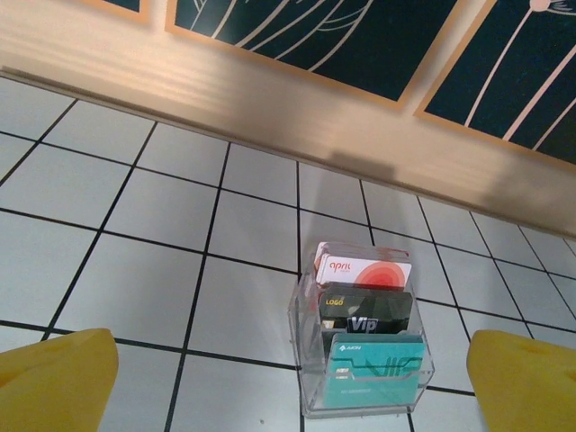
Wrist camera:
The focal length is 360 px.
<question>how far apart the spot at 50,27 and the spot at 193,224
I need it in meters. Digits only.</question>
<answer>0.310</answer>
<question>For this image, determine the depth of the spot at 193,224. I need it in meters. Digits only.</question>
<answer>0.374</answer>
<question>Less than 0.2 meters from the camera: is that where the spot at 147,129 is?</question>
<answer>no</answer>
<question>how far the spot at 451,116 from the spot at 523,344
I need it in meters. Digits only.</question>
<answer>0.498</answer>
<question>distance from camera to the spot at 211,32? I need it in meters. Digits only.</question>
<answer>0.434</answer>
<question>I want to know how far the spot at 451,116 is from the camera. I need it in meters. Digits only.</question>
<answer>0.509</answer>
<question>how far behind the spot at 50,27, depth-wise, is the spot at 472,127? I need it in meters. Digits only.</question>
<answer>0.091</answer>
